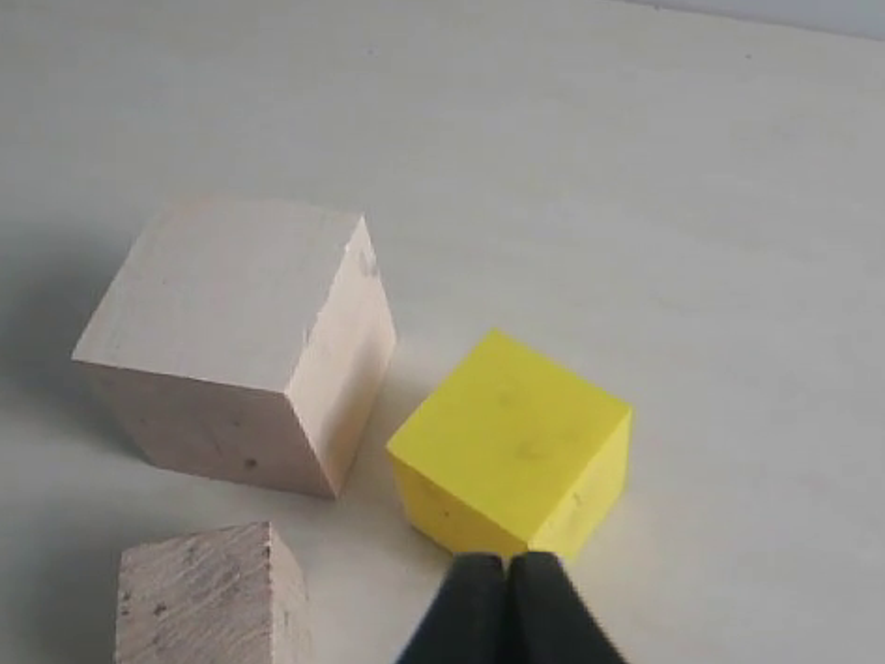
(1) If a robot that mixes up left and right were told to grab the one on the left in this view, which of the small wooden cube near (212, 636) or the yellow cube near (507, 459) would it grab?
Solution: The yellow cube
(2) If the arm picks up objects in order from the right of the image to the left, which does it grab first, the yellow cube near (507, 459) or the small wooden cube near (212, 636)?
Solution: The yellow cube
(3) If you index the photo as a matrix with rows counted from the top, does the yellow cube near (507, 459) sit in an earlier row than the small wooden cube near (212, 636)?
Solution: Yes
